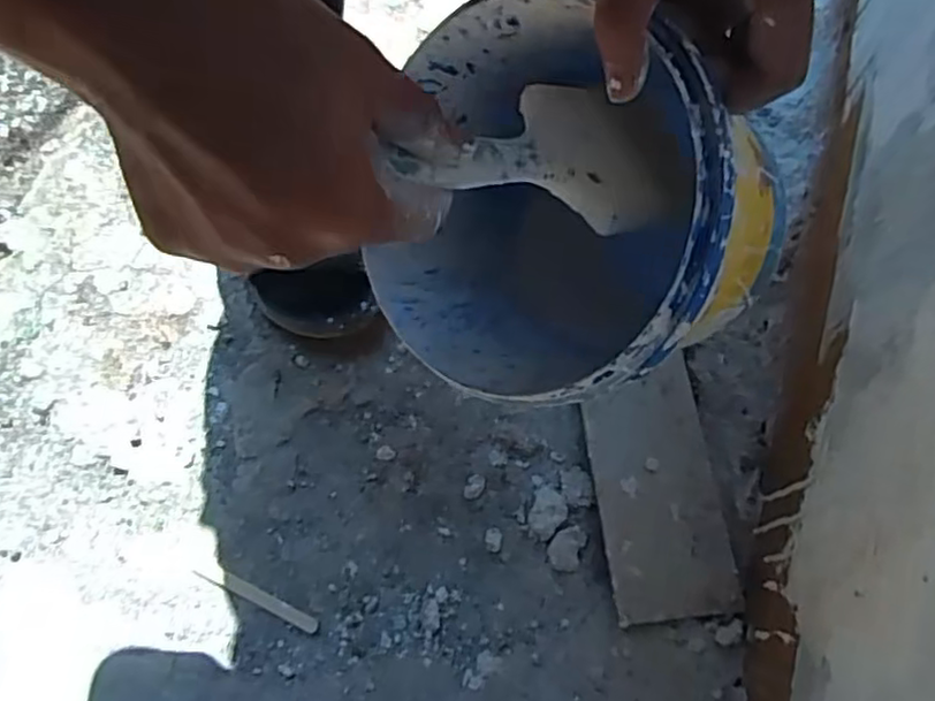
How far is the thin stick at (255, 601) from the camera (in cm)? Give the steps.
Edges: (195, 567), (318, 633)
Actual size ~ 10.9 cm
Size in the image = sqrt((318 - 195)**2 + (633 - 567)**2) = 140 px
Focal length ~ 740 px
Depth = focal length * actual size / size in the image = 740 * 10.9 / 140 = 57.6 cm
